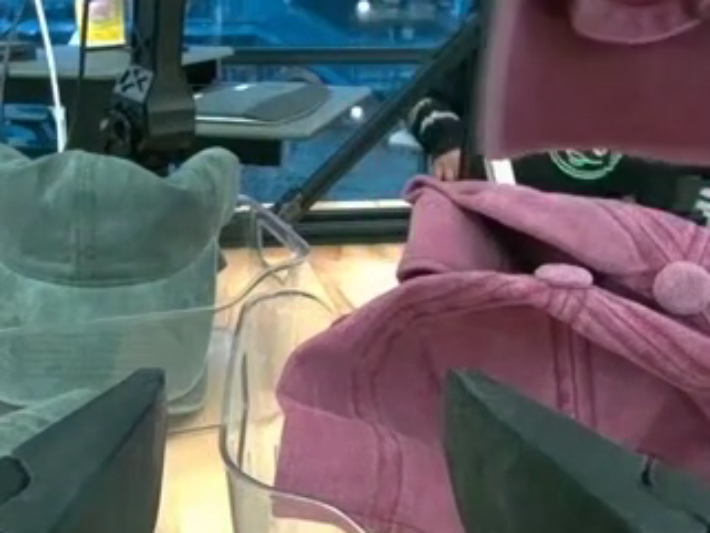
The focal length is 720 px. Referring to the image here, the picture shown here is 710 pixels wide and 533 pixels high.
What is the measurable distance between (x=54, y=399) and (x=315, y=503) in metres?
0.197

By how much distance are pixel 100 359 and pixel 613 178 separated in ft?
2.294

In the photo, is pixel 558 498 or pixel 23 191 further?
pixel 23 191

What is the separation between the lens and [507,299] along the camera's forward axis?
0.248 m

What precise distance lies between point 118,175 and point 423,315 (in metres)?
0.237

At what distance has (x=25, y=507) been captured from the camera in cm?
5.8

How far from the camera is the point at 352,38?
2.952 metres

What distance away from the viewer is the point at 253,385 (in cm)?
48.5

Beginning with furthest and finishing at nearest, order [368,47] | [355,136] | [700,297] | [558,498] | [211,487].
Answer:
[368,47]
[355,136]
[211,487]
[700,297]
[558,498]

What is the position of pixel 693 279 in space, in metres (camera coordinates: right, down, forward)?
(0.109, 0.005, 0.253)

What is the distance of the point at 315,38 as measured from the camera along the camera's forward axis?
9.572 feet

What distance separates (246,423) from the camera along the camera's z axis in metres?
0.427

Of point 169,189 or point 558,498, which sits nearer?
point 558,498

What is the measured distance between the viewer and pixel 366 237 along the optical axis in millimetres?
823

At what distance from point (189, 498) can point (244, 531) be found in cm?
4.0

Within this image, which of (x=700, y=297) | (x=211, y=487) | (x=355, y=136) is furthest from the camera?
(x=355, y=136)

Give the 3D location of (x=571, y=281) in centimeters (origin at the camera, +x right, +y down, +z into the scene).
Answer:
(7.0, 0.5, 24.9)

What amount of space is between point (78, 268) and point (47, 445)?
364 millimetres

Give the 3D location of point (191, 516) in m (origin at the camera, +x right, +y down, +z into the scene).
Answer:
(-0.084, 0.128, 0.355)

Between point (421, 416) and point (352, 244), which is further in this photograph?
point (352, 244)

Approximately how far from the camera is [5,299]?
0.402m

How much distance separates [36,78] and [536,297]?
105.0 centimetres

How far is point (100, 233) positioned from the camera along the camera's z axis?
40.8cm
